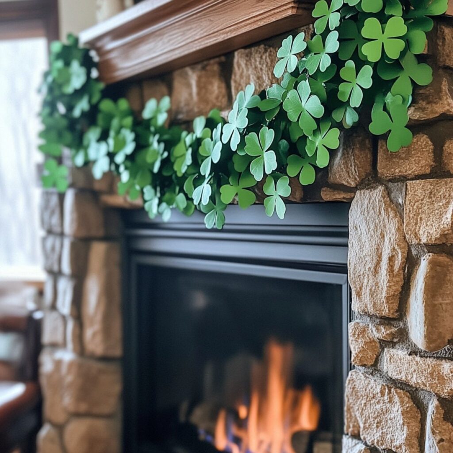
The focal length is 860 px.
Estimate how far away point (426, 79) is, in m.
1.53
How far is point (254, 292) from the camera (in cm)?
211.8
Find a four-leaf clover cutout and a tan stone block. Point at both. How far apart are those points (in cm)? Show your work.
Four-leaf clover cutout: pixel (303, 107), depth ≈ 162.9 cm
Tan stone block: pixel (376, 253), depth ≈ 163.5 cm
Offset across the image ≈ 31.0 cm
Depth offset = 163.5 - 162.9 = 0.6 cm
Total distance = √(offset across the image² + depth offset²) = √(31.0² + 0.6²) = 31.0 cm
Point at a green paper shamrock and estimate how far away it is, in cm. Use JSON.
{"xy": [392, 124], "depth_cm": 154.9}
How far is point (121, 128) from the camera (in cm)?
215.7
